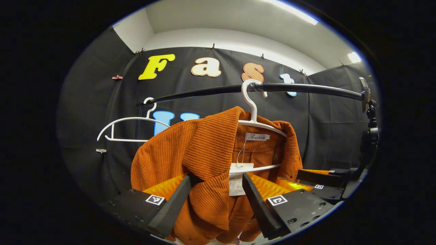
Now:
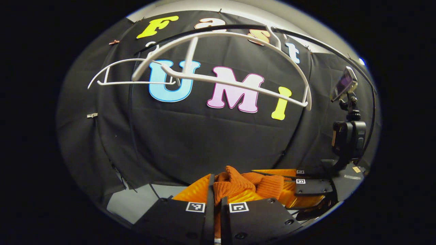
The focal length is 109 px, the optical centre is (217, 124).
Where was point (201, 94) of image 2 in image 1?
hidden
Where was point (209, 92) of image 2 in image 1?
hidden
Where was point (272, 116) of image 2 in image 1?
hidden
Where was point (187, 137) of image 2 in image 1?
hidden
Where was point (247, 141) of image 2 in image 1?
hidden
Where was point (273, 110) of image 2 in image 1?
hidden
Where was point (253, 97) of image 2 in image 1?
hidden
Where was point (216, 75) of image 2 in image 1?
hidden
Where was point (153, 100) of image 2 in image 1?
hidden
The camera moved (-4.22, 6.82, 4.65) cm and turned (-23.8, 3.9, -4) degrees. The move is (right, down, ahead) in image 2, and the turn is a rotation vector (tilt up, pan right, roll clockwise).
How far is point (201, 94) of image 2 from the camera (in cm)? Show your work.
Match in image 1: hidden, so can't triangulate
Depth: about 61.8 cm
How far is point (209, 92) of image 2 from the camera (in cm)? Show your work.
Match in image 1: hidden, so can't triangulate
Depth: about 62.3 cm
